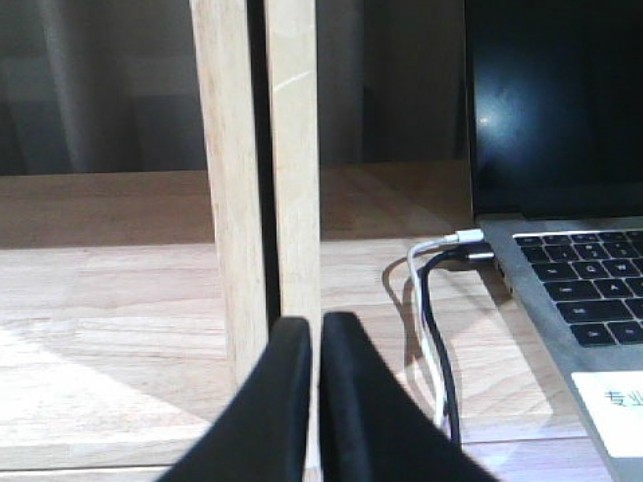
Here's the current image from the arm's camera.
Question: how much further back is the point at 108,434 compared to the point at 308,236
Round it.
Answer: The depth of the point at 108,434 minus the depth of the point at 308,236 comes out to 5 centimetres.

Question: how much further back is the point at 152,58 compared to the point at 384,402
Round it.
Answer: The depth of the point at 152,58 minus the depth of the point at 384,402 comes out to 52 centimetres.

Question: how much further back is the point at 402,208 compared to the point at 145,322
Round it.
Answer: The depth of the point at 402,208 minus the depth of the point at 145,322 comes out to 12 centimetres.

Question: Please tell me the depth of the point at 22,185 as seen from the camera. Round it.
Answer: From the lens, the point at 22,185 is about 56 centimetres away.

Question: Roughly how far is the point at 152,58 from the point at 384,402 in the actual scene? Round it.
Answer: The distance separating the point at 152,58 and the point at 384,402 is roughly 57 centimetres.

